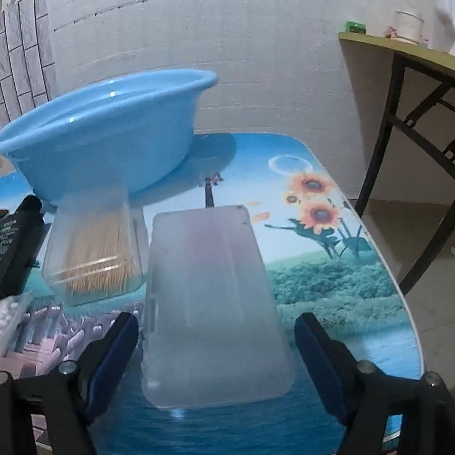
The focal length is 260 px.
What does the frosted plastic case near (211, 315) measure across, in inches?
Approximately 2.5 in.
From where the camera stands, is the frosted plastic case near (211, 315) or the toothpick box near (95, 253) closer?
Closer: the frosted plastic case
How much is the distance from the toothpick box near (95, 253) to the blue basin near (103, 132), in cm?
Straight line: 8.3 cm.
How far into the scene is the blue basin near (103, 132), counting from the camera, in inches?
The depth is 5.9 in.
